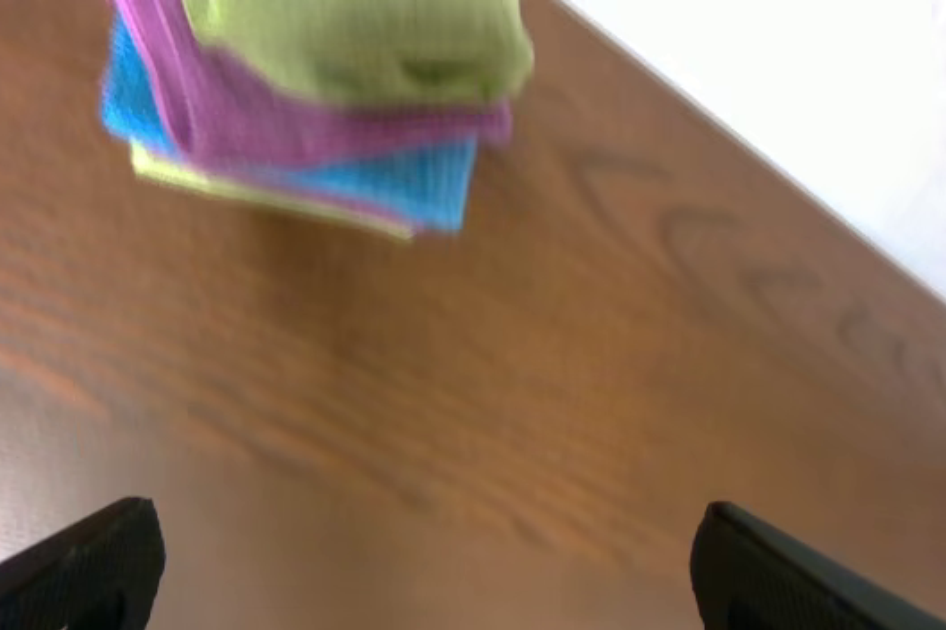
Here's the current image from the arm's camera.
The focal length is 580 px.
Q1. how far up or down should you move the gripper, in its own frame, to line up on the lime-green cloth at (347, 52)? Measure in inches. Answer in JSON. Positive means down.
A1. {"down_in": -2.7}

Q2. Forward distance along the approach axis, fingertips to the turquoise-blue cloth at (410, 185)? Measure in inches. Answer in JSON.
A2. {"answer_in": 7.6}

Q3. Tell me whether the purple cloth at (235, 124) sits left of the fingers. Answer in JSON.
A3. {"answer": true}

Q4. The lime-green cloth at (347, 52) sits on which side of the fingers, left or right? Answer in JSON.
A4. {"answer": "left"}

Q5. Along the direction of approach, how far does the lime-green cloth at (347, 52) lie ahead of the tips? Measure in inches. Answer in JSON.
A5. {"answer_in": 5.9}

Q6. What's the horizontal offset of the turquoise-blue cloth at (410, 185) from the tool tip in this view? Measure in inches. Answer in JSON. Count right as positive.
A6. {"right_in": -0.2}

